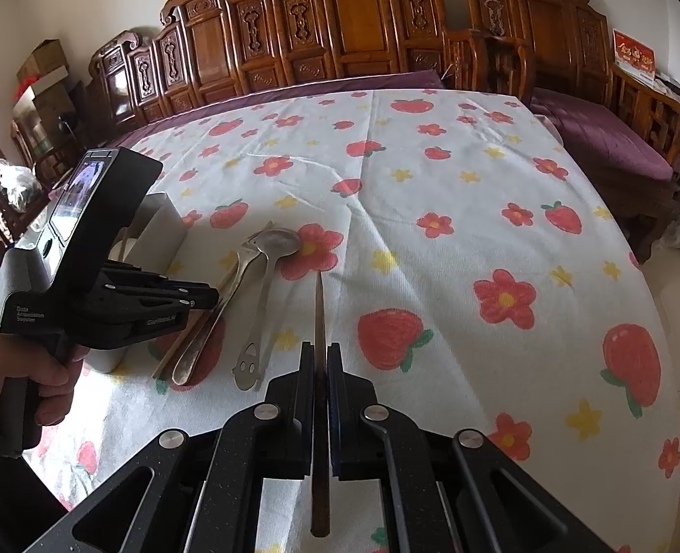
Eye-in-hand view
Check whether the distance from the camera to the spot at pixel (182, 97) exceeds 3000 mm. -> no
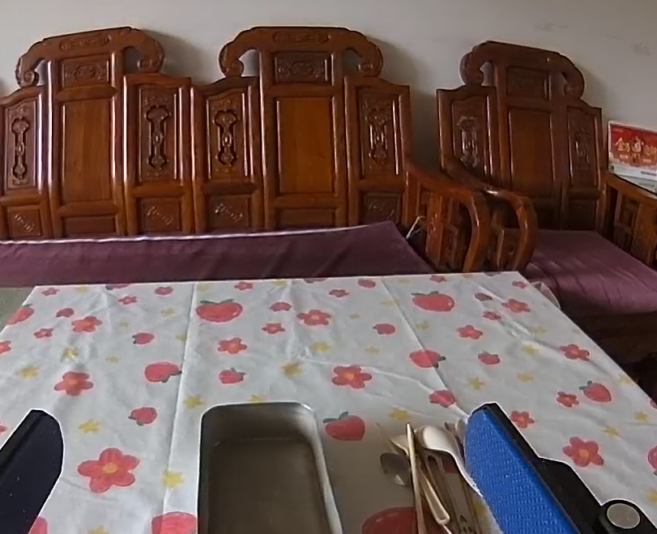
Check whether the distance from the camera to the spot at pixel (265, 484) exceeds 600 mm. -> no
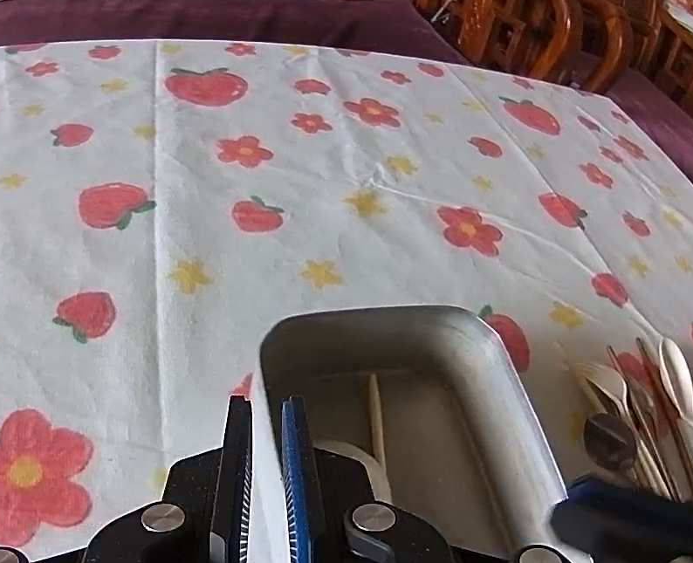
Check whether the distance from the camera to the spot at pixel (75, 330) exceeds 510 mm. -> no
